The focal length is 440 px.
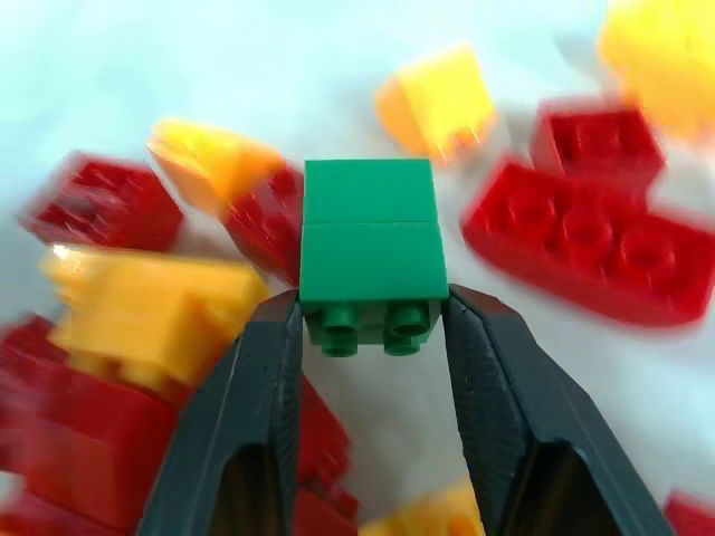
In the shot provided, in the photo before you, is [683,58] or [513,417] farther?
[683,58]

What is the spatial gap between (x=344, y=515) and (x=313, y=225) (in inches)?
2.50

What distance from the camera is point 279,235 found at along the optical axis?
11.7cm

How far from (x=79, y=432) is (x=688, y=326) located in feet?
0.44

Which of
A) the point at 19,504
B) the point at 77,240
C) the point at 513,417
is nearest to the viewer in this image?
the point at 513,417

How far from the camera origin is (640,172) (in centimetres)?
12.5

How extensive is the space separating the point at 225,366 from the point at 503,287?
3.31 inches

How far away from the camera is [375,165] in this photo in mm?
108

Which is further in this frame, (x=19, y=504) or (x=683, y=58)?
(x=683, y=58)

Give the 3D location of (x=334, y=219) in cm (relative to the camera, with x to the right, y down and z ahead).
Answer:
(-0.4, -1.1, 9.9)

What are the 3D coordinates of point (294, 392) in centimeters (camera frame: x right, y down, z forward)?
(-1.0, 2.1, 7.5)

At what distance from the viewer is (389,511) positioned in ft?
0.33

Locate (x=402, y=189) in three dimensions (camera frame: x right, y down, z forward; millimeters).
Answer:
(12, -18, 104)

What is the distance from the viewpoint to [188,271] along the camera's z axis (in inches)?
4.01

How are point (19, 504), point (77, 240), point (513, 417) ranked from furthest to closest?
point (77, 240) > point (19, 504) > point (513, 417)

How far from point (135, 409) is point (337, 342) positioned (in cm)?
4.4

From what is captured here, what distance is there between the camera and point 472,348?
0.259 feet

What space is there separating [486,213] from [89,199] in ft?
0.38

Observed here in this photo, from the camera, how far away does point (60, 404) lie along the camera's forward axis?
0.09 m

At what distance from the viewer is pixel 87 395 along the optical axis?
0.09m

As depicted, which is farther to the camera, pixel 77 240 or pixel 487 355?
pixel 77 240

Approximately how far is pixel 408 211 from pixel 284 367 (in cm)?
4.8

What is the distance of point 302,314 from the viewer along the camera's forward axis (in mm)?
91
